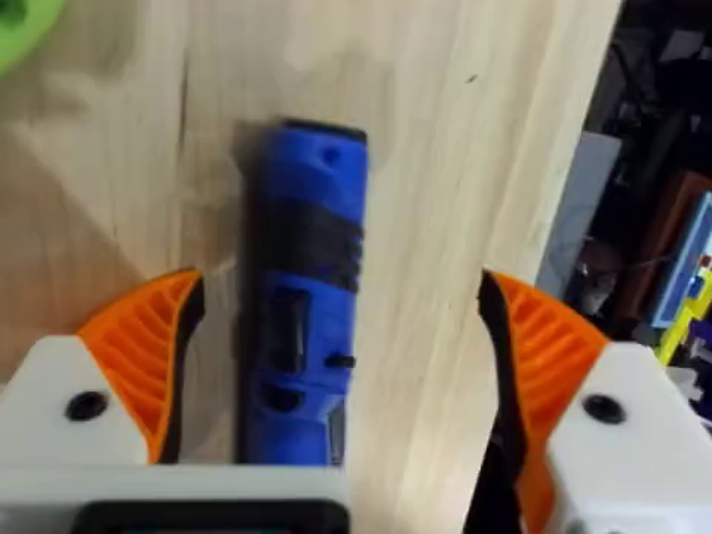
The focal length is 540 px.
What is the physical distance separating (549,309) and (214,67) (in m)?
0.140

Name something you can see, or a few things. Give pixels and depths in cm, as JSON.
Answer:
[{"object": "blue screwdriver", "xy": [300, 334], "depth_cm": 20.2}]

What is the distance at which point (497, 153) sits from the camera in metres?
0.325

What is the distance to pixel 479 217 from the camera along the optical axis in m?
0.341

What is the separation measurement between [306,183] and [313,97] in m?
0.045

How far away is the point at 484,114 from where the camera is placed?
299 millimetres

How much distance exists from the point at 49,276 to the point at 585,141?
1307 mm

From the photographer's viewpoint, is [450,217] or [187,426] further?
[450,217]

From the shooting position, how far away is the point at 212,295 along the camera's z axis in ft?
0.699

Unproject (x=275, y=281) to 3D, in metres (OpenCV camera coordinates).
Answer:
(-0.030, 0.005, 0.199)

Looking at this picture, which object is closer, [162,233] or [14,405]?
[14,405]

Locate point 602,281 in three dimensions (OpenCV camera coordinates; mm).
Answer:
(575, 33, 1285)

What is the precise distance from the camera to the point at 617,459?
5.80 inches

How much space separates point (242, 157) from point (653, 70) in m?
2.600

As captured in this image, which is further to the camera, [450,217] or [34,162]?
[450,217]

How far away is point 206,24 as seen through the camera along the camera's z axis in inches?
6.61

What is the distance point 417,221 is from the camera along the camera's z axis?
0.294 m

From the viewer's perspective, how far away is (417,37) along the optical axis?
9.35 inches
